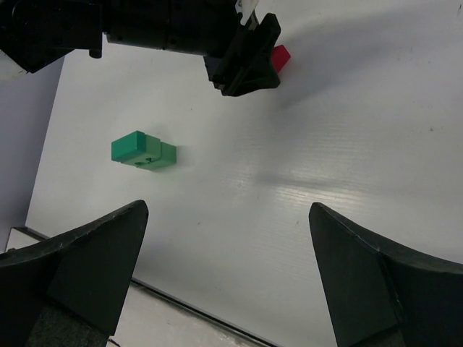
Starting at the middle of the photo, does the path to the small light green notched block seen at (142, 151) head towards or away from the left border?
=> Towards
With image rows numbered from the top starting at zero, is the row number of the red block seen at (280, 56) smaller than that of the small light green notched block seen at (142, 151)?
=> Yes
If a waterline drawn on the image rose steadily from its bottom edge, which of the red block seen at (280, 56) or the small light green notched block seen at (142, 151) would it reach last?
=> The red block
If the small light green notched block seen at (142, 151) tows the red block seen at (280, 56) behind it, which way is the pair heading in the image, right or left?
=> Left
